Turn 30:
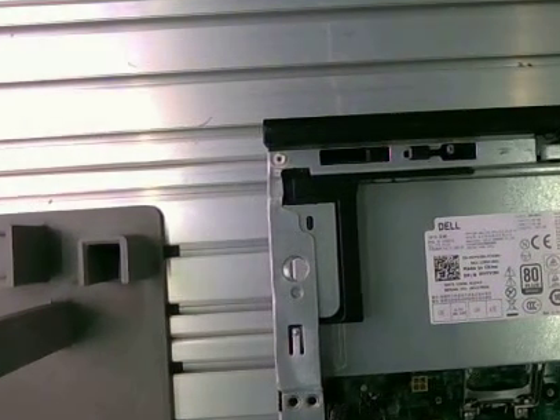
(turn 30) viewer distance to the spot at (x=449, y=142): 205 mm
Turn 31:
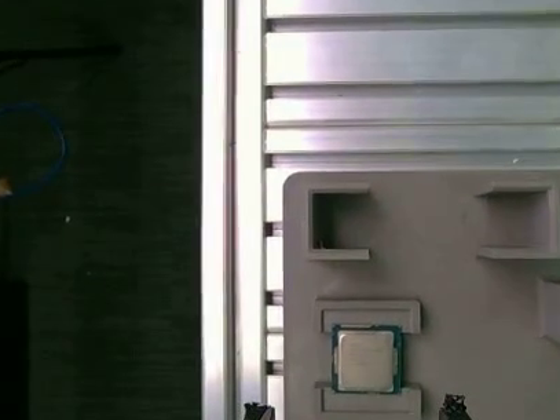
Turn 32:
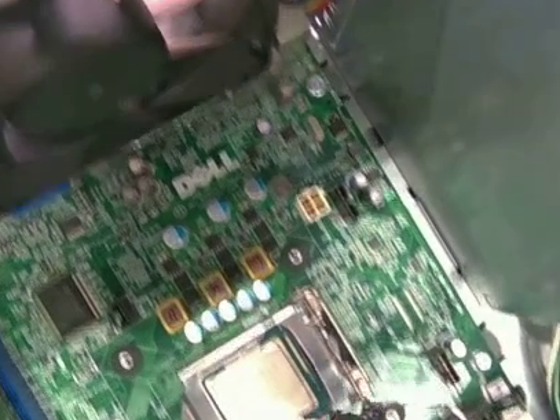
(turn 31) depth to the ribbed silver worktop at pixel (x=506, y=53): 304 mm
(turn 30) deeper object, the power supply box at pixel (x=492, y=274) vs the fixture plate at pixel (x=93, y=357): the fixture plate
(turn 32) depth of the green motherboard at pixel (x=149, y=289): 214 mm
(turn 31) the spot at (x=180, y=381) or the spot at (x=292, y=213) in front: the spot at (x=292, y=213)
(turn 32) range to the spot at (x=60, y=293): 210 mm
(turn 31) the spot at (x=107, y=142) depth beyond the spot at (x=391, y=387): 948 mm
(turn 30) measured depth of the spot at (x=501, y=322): 211 mm
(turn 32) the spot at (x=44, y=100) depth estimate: 117 mm
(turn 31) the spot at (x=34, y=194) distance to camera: 1251 mm
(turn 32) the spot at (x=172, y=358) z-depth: 212 mm
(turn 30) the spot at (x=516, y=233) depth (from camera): 212 mm
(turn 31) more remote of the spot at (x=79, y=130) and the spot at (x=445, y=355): the spot at (x=79, y=130)
